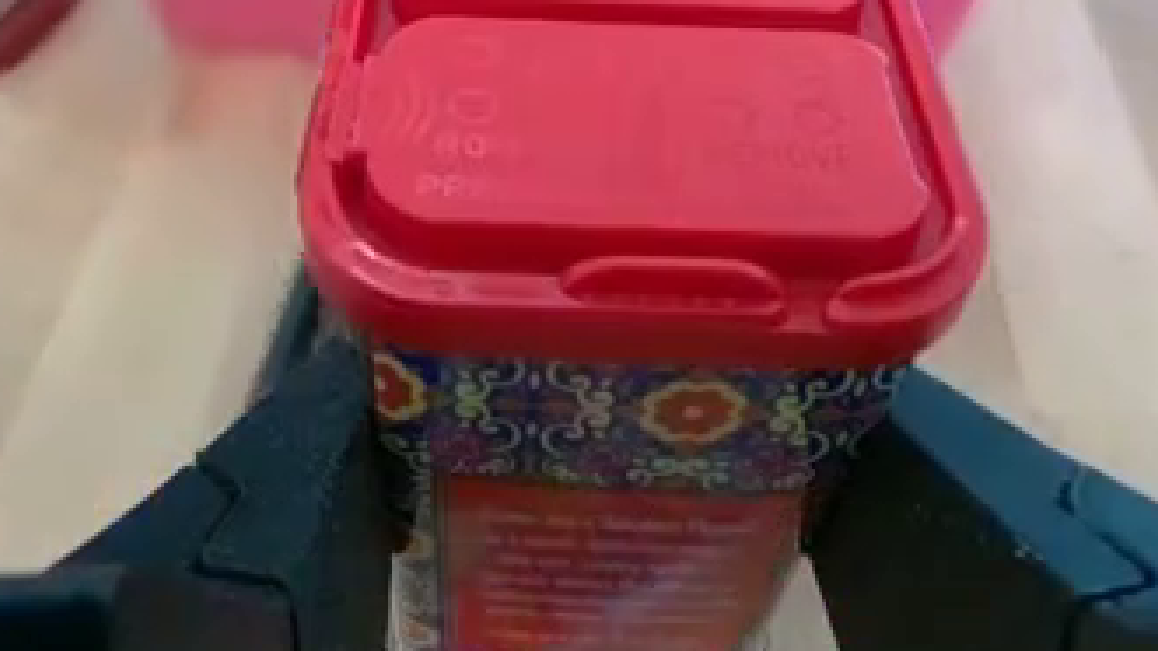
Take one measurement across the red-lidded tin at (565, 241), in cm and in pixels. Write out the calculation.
Actual size ≈ 4.2 cm
Opposite edges: (306, 241), (981, 241)
Size in the image = 981 - 306 = 675 px
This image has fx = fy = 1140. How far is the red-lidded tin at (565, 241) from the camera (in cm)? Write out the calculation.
Distance from the camera = focal length * actual size / size in the image = 1140 * 4.2 / 675 = 7.1 cm
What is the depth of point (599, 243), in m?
0.067
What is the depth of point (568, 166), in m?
0.069
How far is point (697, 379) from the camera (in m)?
0.074
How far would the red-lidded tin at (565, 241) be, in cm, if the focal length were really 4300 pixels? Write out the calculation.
Distance from the camera = focal length * actual size / size in the image = 4300 * 4.2 / 675 = 26.8 cm
